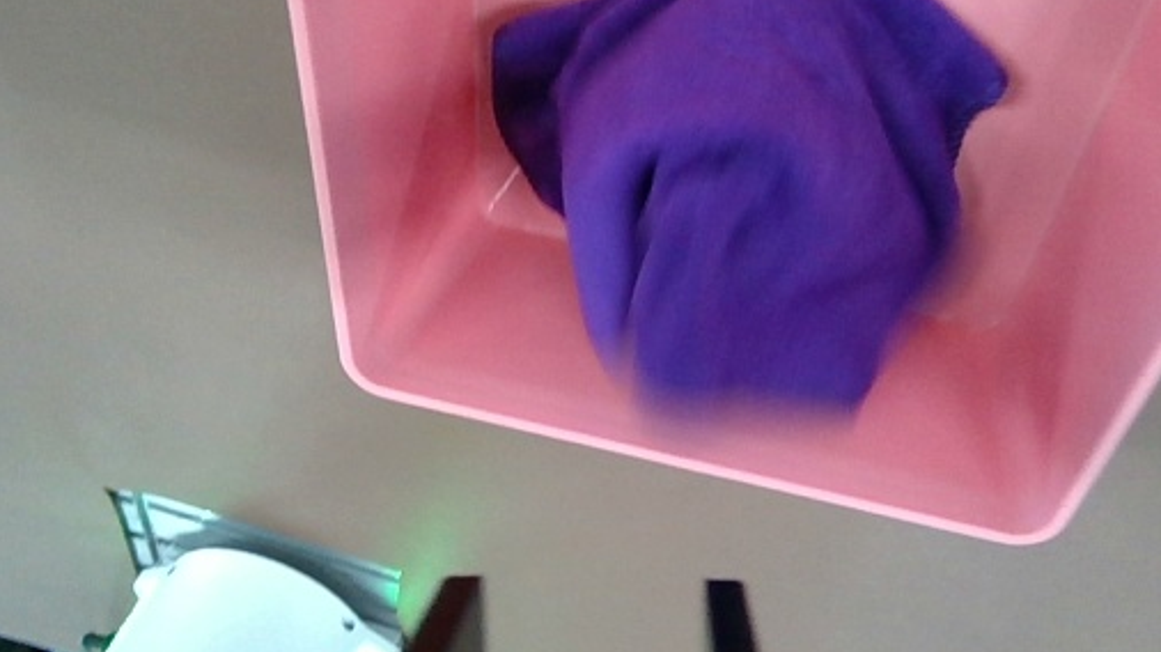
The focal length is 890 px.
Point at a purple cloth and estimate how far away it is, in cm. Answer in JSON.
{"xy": [739, 125], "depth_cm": 25.1}
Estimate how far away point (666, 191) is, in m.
0.263
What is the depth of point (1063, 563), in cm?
44.0
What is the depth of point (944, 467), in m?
0.311
